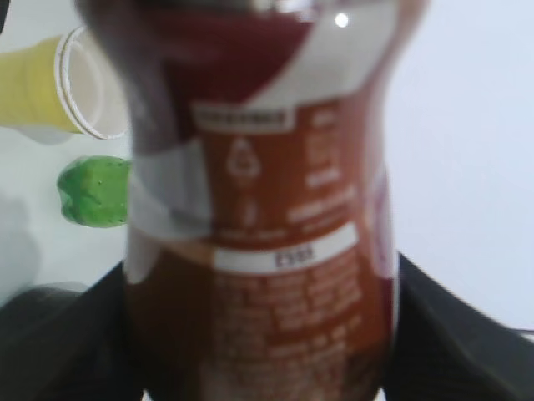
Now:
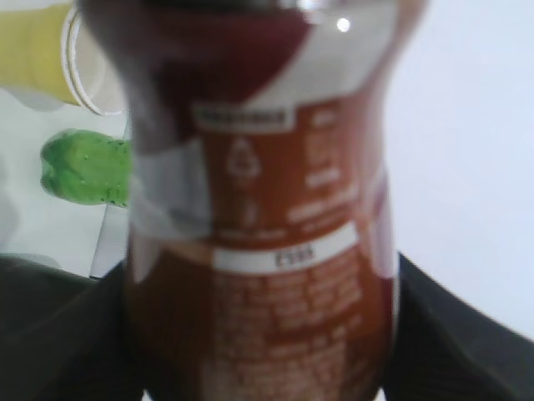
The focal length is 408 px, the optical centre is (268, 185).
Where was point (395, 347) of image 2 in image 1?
on the gripper
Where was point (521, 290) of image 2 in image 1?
out of view
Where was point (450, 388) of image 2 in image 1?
on the gripper
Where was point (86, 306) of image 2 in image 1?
on the gripper
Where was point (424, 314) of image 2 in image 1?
on the gripper
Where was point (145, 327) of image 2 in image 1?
on the gripper
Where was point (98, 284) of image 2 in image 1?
on the gripper
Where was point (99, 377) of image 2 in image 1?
on the gripper
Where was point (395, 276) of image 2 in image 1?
on the gripper
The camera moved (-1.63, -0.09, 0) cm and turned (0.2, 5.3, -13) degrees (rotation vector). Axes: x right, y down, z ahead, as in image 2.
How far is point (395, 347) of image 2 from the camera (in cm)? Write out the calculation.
Same point in image 1: it moves with the camera, so can't triangulate
Estimated depth ≈ 9.2 cm
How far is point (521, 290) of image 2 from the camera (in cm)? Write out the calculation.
Same point in image 1: out of view, so can't triangulate
Estimated depth ≈ 52.3 cm
